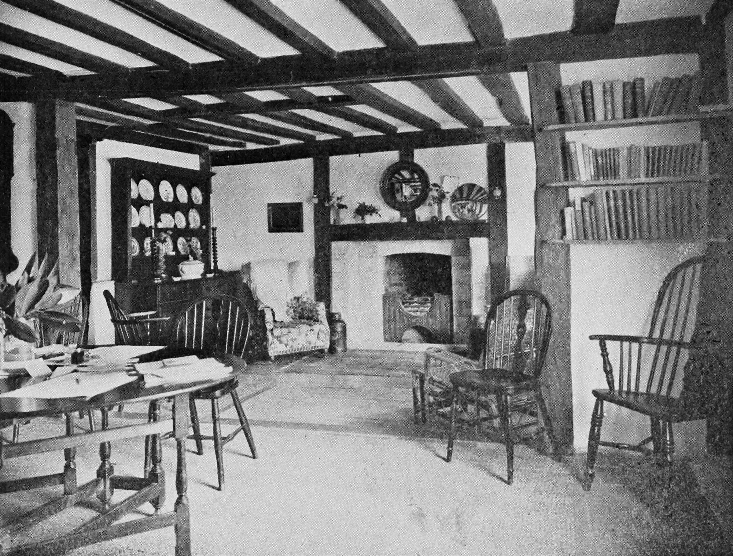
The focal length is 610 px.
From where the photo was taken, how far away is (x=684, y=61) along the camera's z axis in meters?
3.31

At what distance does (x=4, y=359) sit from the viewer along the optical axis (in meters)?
2.47

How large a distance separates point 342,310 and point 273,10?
15.5ft

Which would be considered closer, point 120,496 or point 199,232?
point 120,496

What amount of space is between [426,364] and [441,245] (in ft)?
11.7

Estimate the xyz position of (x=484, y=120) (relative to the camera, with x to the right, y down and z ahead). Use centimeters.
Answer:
(136, -183, 702)

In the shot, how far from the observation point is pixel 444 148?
7266 millimetres

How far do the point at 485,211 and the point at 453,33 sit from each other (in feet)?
10.9

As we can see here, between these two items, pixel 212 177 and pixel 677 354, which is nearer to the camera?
pixel 677 354

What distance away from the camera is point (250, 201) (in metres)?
8.20

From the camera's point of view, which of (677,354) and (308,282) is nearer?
(677,354)

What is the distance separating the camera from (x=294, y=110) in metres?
6.28

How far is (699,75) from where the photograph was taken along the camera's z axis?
319 cm

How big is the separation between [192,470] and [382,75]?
110 inches

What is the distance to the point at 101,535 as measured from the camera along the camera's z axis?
2.24m

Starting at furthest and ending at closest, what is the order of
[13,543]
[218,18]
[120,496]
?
[218,18] → [120,496] → [13,543]

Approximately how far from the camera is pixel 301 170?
791cm

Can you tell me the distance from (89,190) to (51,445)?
15.7 ft

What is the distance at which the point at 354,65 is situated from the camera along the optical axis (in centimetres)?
421

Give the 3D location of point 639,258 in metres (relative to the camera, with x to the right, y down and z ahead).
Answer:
(1.51, -0.11, 3.35)

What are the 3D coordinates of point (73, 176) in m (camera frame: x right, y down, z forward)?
(-2.39, -0.83, 4.95)

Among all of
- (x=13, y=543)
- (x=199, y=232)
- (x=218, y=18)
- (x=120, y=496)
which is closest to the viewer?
(x=13, y=543)

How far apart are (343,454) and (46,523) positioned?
5.07 ft
